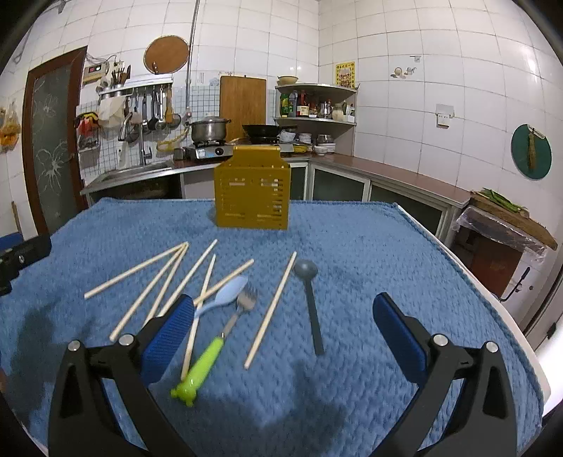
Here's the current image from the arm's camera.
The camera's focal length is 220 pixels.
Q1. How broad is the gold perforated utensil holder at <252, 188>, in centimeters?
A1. 14.9

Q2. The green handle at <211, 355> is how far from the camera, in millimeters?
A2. 181

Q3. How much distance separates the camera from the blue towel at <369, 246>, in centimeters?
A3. 40.7

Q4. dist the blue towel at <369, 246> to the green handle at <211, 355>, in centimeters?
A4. 34.6

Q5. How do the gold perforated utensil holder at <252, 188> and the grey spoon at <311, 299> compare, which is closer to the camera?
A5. grey spoon

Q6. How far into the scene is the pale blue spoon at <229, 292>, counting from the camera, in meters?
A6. 0.269

